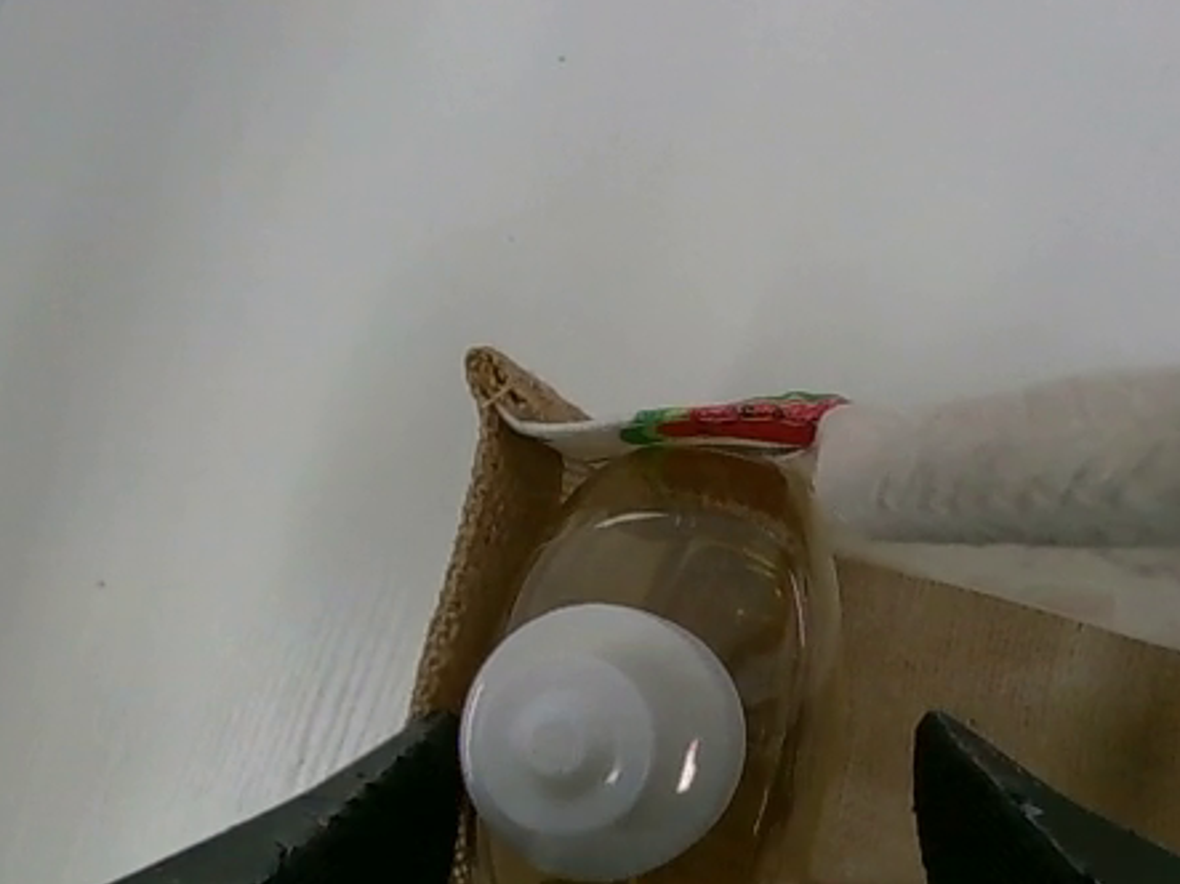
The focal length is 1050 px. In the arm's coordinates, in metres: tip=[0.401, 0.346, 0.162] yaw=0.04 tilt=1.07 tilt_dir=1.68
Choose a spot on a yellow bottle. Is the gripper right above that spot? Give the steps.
Yellow bottle: pixel (643, 720)
Spot straight below the gripper: (685, 730)
Gap right in the picture ≈ 0.001 m
Gap up in the picture ≈ -0.001 m
Picture right, in the arm's axes = (cos(yaw), sin(yaw)) = (cos(0.04), sin(0.04)) = (0.999, 0.040)
Picture up, in the arm's axes = (-sin(yaw), cos(yaw)) = (-0.040, 0.999)
Move = gap right × picture right + gap up × picture up = 0.001 × (0.999, 0.040) + (-0.001) × (-0.040, 0.999) = (0.001, -0.001) m
Goal = tip + move = (0.401, 0.346) + (0.001, -0.001) = (0.402, 0.345) m
Distance to move = √(0.001² + (-0.001)²) = 0.001 m
Lined up (within 0.02 m)? 0.001 < 0.02, so yes
